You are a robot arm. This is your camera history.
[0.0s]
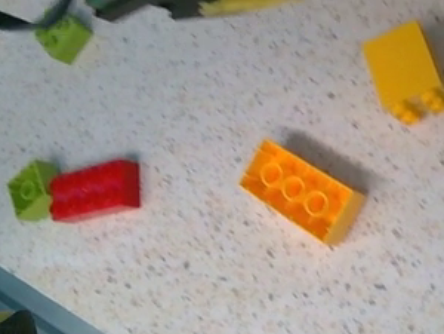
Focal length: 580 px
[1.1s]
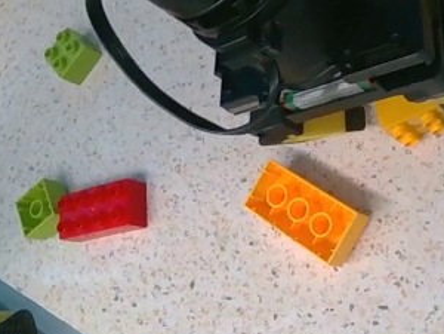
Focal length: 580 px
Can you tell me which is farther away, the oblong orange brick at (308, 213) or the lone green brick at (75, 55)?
the lone green brick
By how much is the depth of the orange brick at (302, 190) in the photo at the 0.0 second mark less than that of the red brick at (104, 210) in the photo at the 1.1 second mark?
7.7 cm
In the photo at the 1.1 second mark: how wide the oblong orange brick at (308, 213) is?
3.1 cm
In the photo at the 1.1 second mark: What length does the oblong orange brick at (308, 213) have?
6.7 cm
